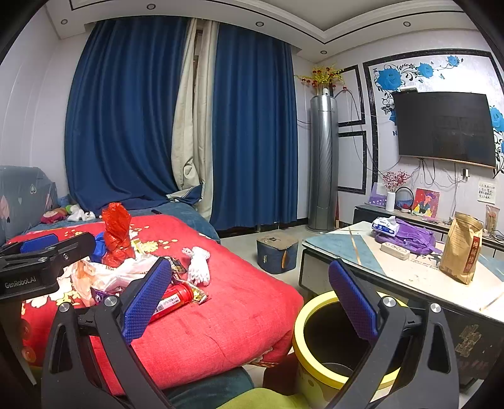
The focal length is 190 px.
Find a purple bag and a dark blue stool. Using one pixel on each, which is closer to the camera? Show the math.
Purple bag: pixel (409, 236), depth: about 75.8 cm
Dark blue stool: pixel (277, 255), depth: about 136.6 cm
Comparison: 75.8 < 136.6
Closer: purple bag
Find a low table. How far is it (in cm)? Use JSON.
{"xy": [393, 270], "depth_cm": 57.0}
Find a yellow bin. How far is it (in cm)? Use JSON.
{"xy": [318, 352], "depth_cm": 38.5}
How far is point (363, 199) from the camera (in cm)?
212.0
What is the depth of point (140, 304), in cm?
7.0
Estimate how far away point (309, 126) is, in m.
2.444
